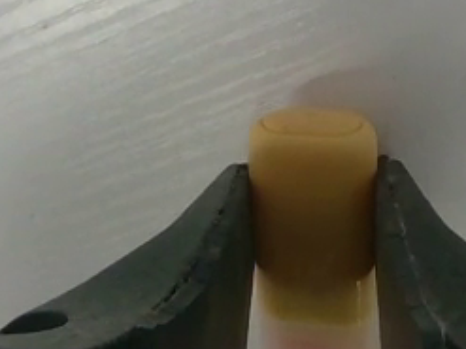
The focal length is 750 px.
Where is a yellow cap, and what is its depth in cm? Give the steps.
Location: (312, 159)
Edge pixels: (313, 110), (313, 319)
Size in pixels = 319 − 110 = 209 px
Actual size ≈ 3.9 cm
Depth = focal length × actual size / size in pixels = 750 × 3.9 / 209 = 14.0 cm
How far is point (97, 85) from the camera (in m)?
0.152
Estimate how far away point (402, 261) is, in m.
0.093
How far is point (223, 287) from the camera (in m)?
0.099
